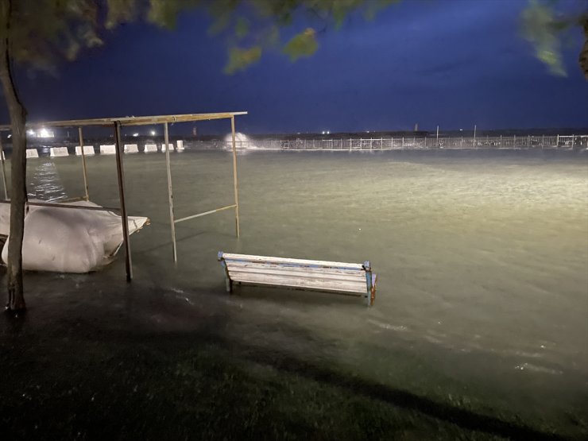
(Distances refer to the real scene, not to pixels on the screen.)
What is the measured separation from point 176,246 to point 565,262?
851cm

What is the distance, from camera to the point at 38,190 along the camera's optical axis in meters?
19.7

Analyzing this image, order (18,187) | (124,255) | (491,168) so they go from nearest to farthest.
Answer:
(18,187) → (124,255) → (491,168)

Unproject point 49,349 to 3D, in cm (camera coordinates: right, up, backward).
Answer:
(-322, -170, -596)

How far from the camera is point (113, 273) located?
29.4 feet

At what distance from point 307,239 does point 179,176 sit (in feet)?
50.3

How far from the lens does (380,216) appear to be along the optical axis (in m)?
13.8

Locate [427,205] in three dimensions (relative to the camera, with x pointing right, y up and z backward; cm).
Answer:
(456, 51, -1543)

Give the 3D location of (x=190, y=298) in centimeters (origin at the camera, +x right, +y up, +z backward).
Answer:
(-175, -131, -763)

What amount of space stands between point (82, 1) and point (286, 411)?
616cm

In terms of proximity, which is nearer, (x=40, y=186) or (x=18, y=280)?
(x=18, y=280)

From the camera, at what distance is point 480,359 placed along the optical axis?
5590mm

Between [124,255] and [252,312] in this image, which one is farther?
[124,255]

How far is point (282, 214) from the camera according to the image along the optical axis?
46.5ft

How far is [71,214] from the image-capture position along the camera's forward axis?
8.94 m

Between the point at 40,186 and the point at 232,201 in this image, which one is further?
the point at 40,186

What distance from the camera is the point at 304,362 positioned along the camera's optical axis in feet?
18.2

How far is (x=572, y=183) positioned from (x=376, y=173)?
938 centimetres

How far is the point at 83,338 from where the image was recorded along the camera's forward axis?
246 inches

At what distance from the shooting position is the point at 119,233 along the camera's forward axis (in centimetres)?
966

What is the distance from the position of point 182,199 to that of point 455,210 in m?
9.97

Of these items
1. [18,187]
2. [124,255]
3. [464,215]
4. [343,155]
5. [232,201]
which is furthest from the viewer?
[343,155]

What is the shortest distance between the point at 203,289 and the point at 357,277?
2.83 meters
